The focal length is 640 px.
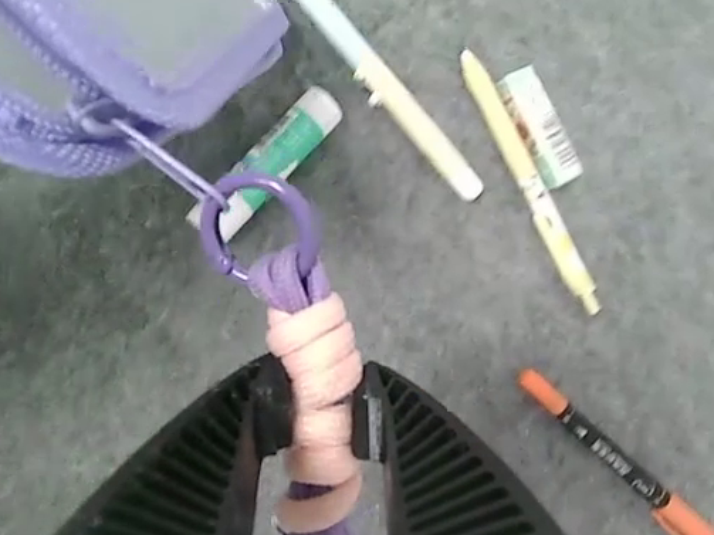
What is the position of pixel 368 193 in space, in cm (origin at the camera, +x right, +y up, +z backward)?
(0.5, 3.5, -30.1)

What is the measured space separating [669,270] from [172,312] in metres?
0.25

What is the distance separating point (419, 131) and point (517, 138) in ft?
0.17

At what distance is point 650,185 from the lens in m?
0.34

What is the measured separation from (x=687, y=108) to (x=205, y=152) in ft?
0.85

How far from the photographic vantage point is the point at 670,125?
346 millimetres

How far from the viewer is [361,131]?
0.30 m

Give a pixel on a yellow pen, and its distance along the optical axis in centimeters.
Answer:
[527, 176], 31.4 centimeters

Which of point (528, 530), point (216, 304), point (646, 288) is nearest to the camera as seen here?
point (528, 530)

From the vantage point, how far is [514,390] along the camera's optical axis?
31.1cm

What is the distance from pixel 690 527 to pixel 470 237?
183mm

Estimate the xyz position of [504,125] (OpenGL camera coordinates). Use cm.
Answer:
(7.2, 6.9, -31.2)

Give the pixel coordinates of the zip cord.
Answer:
[315,362]

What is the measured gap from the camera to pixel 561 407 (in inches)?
12.08

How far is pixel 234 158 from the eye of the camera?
287 millimetres

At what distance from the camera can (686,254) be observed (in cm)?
34.2

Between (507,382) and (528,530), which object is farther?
(507,382)

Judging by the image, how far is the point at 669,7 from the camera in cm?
35.3

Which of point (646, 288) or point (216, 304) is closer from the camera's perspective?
point (216, 304)
